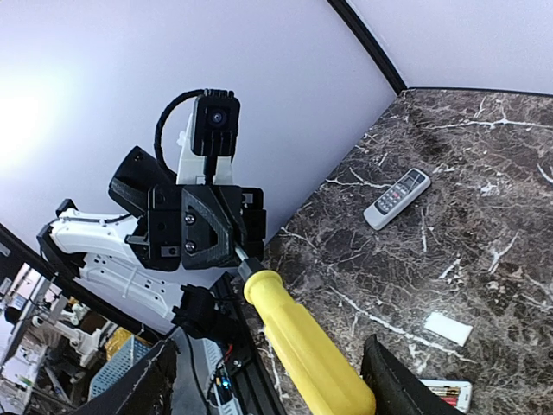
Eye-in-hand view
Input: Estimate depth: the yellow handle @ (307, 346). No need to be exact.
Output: about 9 centimetres
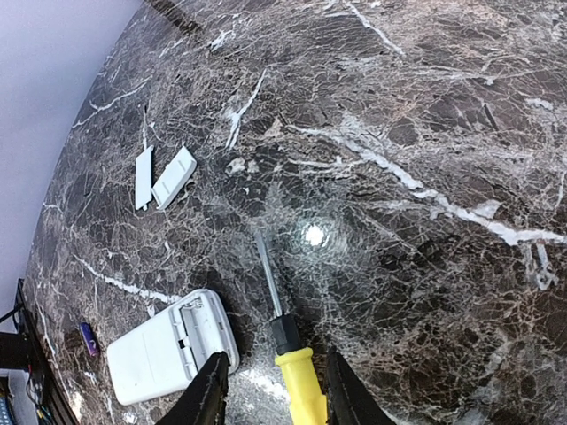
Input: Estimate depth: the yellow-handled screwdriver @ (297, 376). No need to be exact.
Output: about 13 centimetres
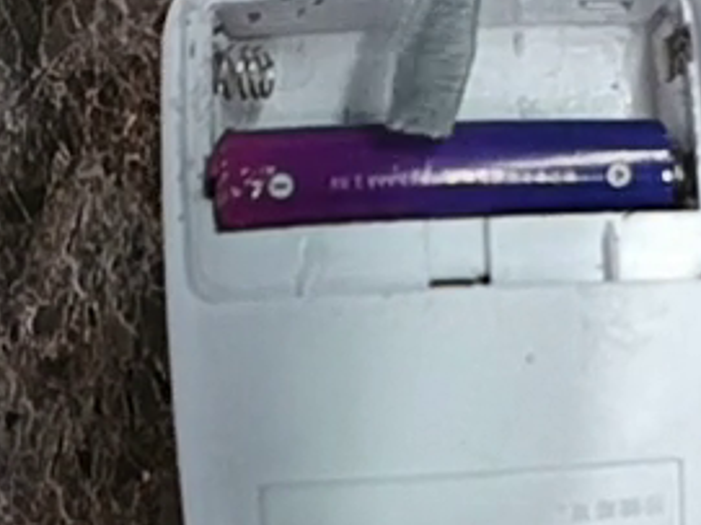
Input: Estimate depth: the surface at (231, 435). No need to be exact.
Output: about 8 centimetres
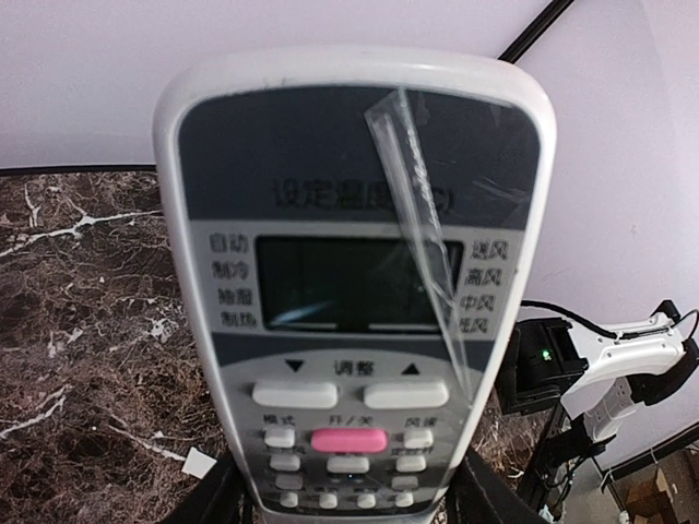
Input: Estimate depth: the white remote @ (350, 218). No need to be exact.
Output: about 5 centimetres
